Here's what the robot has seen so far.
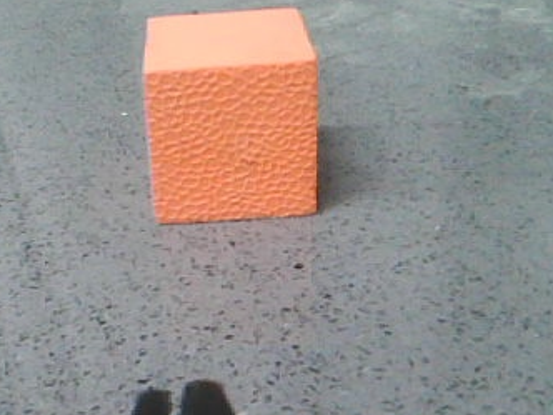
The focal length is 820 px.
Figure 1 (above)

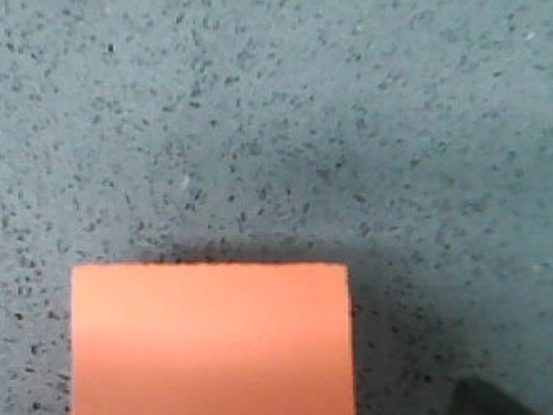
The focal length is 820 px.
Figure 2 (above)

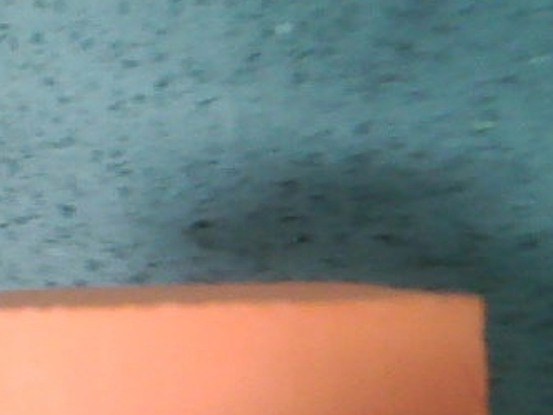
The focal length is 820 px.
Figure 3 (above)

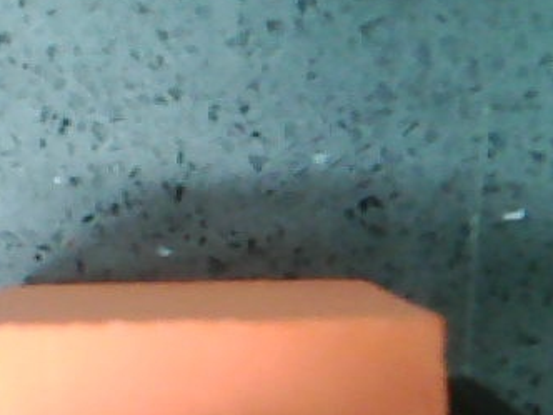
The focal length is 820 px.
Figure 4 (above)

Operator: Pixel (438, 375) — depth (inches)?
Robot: 3.2
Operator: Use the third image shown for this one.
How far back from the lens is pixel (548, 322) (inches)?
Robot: 7.7
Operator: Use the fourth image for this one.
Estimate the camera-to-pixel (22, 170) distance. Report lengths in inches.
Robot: 5.5
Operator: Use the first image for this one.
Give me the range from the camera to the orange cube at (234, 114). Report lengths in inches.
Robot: 11.0
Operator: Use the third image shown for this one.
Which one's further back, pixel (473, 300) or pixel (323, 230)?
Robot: pixel (323, 230)
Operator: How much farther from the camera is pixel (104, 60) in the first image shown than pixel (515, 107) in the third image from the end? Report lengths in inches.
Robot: 7.5
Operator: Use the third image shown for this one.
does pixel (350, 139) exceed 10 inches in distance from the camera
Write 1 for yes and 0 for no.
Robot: 0
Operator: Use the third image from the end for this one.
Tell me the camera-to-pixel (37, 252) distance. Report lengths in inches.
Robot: 9.0
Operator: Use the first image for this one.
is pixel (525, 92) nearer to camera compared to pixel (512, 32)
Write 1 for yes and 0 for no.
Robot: 1
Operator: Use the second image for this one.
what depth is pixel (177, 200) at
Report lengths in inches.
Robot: 9.5
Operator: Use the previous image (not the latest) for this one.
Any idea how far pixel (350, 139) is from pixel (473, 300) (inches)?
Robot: 4.7
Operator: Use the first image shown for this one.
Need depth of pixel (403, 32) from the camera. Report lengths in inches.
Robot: 19.3
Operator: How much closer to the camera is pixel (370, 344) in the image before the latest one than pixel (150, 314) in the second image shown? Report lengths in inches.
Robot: 3.6
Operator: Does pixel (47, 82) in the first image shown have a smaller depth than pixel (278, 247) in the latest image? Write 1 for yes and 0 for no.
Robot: 0
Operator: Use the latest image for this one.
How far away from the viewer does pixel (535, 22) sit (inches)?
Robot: 5.7
